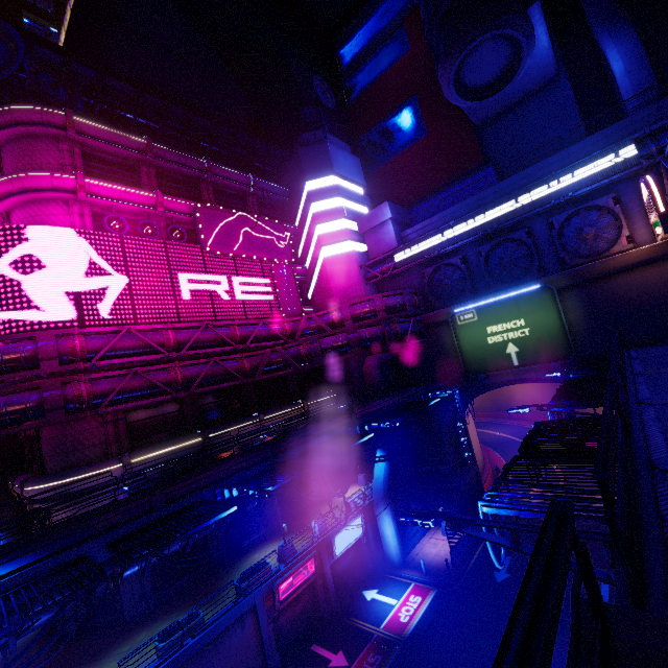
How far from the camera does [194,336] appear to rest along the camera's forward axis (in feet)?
75.0

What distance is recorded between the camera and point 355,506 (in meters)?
27.4

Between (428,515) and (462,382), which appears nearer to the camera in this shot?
(428,515)

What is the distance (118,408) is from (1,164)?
18969 millimetres

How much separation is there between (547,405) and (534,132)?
32513 millimetres

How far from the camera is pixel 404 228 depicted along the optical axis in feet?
116

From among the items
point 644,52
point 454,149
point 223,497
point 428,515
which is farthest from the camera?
point 454,149

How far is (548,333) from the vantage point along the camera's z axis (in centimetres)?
2338

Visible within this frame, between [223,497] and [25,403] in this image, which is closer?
[223,497]

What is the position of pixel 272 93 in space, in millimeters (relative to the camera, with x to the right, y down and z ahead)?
(-8369, -32977, 45781)

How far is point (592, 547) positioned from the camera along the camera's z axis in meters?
23.1

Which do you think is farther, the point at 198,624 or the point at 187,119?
the point at 187,119

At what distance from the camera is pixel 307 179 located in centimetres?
3609

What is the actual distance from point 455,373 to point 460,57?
881 inches

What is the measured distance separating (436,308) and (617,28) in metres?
23.9

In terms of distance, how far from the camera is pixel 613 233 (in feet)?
76.1

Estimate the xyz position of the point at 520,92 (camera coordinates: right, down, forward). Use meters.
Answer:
(17.27, -22.39, 30.95)

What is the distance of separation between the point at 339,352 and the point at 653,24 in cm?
4082

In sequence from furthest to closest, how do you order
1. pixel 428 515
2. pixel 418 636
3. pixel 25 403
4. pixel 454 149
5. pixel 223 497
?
pixel 454 149 → pixel 418 636 → pixel 25 403 → pixel 223 497 → pixel 428 515

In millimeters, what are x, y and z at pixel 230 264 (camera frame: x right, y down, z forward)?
(-8852, -5916, 28469)

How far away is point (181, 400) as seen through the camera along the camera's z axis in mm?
24672

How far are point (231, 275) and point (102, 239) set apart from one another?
9.21m

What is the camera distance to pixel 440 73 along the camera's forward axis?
22922 mm
